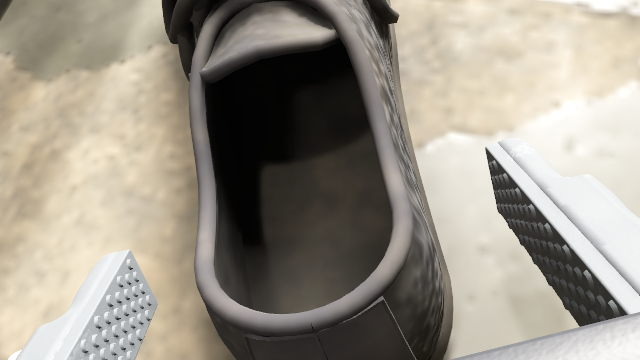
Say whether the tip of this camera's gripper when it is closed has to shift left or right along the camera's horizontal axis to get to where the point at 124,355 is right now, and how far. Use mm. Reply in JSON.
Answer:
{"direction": "left", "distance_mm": 46}

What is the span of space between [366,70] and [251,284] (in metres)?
0.09

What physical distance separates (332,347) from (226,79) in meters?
0.15

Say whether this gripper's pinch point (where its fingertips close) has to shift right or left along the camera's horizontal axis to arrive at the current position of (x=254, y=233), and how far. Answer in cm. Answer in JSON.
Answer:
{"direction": "left", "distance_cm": 2.2}

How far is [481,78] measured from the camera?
239mm

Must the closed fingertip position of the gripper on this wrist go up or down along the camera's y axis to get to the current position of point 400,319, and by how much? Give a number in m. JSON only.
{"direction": "down", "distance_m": 0.019}

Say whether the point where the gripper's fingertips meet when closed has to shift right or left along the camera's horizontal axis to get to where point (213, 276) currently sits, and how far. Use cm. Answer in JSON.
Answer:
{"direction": "left", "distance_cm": 2.4}

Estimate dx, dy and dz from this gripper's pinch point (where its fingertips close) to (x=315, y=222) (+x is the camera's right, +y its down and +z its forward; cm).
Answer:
(0.1, 0.2, 4.3)

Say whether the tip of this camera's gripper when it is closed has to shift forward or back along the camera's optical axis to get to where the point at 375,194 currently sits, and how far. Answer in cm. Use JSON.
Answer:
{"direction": "forward", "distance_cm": 4.3}

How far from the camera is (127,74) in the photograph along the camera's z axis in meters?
0.28

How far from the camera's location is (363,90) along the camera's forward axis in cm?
15.9

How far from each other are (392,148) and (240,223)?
7.6 cm

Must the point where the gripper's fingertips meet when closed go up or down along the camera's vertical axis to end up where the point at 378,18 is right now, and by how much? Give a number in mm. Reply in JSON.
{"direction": "up", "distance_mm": 74}

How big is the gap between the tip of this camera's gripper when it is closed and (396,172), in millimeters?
29

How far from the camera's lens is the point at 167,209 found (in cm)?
24.4

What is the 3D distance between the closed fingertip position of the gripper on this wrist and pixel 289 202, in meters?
0.05

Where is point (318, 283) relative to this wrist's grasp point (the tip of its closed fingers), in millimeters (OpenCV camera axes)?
(2, 22, 33)

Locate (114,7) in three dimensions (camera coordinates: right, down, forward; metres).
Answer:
(-0.114, -0.096, 0.308)

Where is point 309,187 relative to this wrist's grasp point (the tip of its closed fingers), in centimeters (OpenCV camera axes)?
(-0.2, -1.1, 5.0)

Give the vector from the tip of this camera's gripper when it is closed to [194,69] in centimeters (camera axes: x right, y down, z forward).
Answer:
(-3.6, -4.7, 1.2)
